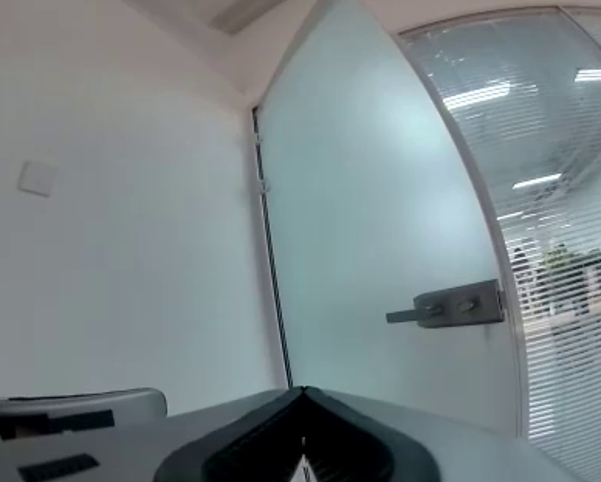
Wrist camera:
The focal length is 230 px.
* **further back: the door at (369, 213) or the surface at (214, 219):** the surface at (214, 219)
* **true distance the door at (369, 213) to the surface at (457, 72):** 50 centimetres
* **shallower of the surface at (151, 183) and the surface at (369, 223):** the surface at (369, 223)
* **distance from camera to the surface at (106, 302):** 49 centimetres
* **farthest of the surface at (251, 86) and the surface at (457, 72):** the surface at (251, 86)
* **the surface at (151, 183) to the surface at (366, 378) dist:** 92 centimetres
